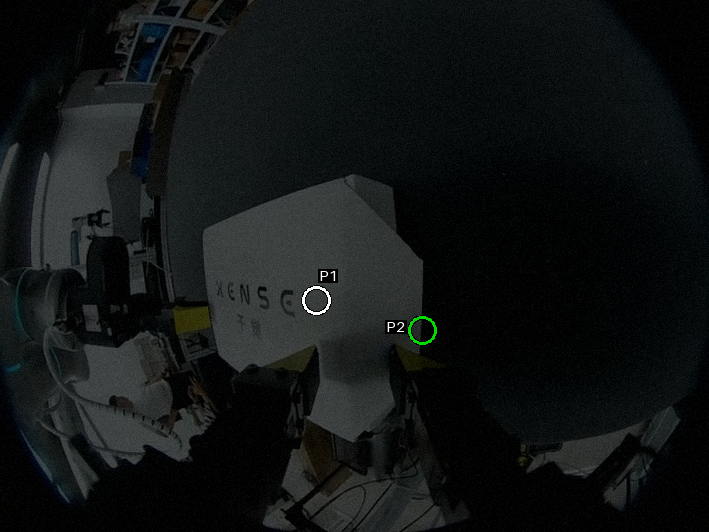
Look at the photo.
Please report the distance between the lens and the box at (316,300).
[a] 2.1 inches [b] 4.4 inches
[b] 4.4 inches
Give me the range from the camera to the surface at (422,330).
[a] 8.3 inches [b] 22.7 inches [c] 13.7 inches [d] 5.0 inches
[d] 5.0 inches
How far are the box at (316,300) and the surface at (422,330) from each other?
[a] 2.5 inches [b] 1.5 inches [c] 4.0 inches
[a] 2.5 inches
